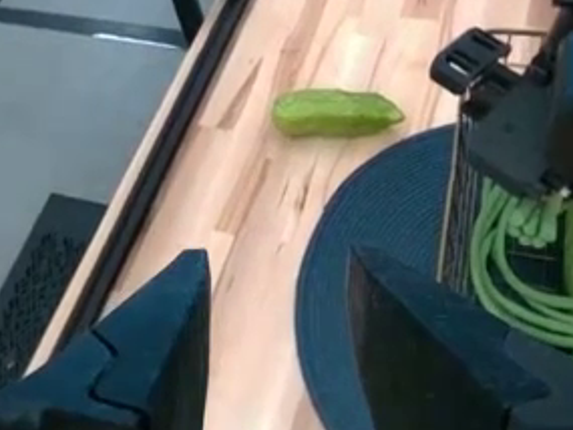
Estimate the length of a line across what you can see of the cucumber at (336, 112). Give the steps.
Actual span ≈ 12.5 cm
Endpoints: (272, 112), (401, 112)
Apparent span = 401 - 272 = 129 px
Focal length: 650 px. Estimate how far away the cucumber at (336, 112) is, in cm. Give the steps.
Depth = focal length × actual span / apparent span = 650 × 12.5 / 129 = 63.0 cm
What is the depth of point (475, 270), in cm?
53.8
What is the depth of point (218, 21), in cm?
77.9
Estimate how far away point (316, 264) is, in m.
0.59
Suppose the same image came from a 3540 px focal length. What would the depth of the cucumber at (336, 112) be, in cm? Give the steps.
Depth = focal length × actual span / apparent span = 3540 × 12.5 / 129 = 343.0 cm
